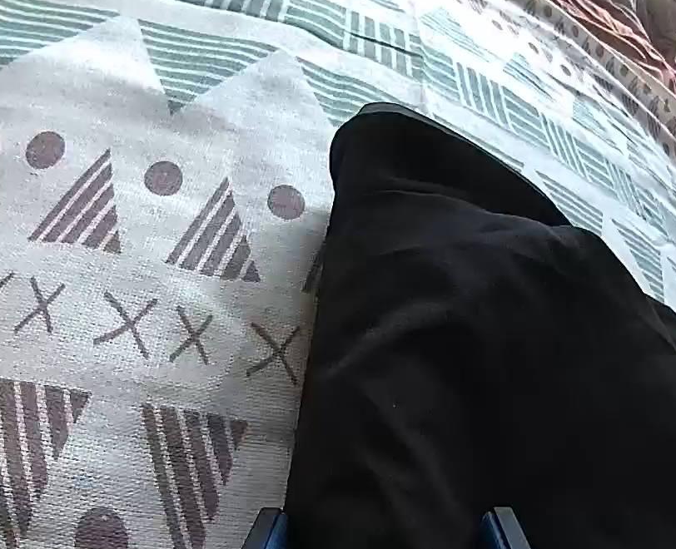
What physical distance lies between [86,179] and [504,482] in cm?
15.7

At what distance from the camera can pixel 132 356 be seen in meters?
0.128

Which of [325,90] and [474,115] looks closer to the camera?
[325,90]

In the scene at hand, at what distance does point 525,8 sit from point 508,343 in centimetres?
51.2

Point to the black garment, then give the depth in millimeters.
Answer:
[505, 393], 135 millimeters

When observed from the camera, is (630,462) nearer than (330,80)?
Yes

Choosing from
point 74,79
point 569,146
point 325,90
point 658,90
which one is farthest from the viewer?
point 658,90

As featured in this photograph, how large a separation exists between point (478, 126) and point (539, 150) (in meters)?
0.058

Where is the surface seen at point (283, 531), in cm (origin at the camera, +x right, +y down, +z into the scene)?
(-1.3, 5.6, 10.3)

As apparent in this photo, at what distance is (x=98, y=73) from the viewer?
7.10 inches

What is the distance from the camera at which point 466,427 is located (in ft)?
0.415

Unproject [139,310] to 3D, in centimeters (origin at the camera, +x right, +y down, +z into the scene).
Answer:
(-5.6, 0.8, 13.6)

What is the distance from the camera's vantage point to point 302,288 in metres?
0.166

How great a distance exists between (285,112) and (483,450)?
15.7 centimetres

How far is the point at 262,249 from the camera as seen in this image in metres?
0.167

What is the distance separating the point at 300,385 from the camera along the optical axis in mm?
148

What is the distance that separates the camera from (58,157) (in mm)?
152

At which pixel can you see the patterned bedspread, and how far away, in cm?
(6, 226), 13.1 cm

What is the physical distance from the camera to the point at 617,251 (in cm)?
30.6
